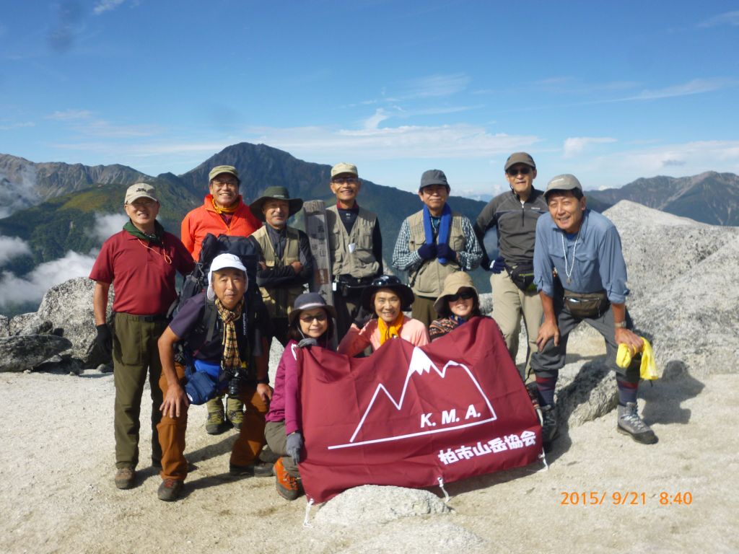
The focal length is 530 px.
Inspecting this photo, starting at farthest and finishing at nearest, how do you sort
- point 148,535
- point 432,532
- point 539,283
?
1. point 539,283
2. point 148,535
3. point 432,532

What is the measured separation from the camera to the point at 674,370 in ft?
27.6

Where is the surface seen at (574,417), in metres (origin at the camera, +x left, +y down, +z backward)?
(-2.64, 1.81, -6.82)

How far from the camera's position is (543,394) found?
671 cm

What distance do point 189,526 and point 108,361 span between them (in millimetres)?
10911

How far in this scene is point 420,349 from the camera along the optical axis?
5.78m

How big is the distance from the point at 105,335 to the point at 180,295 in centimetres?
96

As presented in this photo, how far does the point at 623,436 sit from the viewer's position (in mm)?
6418

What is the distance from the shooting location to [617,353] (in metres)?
6.01

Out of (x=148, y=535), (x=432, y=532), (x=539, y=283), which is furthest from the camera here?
(x=539, y=283)

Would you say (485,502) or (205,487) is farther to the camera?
(205,487)

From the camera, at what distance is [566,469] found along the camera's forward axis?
5824mm

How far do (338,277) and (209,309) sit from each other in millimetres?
2326

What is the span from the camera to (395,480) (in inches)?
209

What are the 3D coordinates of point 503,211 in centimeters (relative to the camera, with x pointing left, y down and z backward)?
(-187, -91, -738)

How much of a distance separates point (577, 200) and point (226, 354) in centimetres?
421

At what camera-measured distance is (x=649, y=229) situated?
47.5ft

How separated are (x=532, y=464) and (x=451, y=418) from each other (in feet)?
4.35

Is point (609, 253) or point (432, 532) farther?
point (609, 253)

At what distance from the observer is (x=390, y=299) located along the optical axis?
20.5ft

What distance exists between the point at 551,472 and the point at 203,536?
370 cm

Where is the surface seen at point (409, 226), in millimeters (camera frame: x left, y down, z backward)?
(-565, -707, -7461)
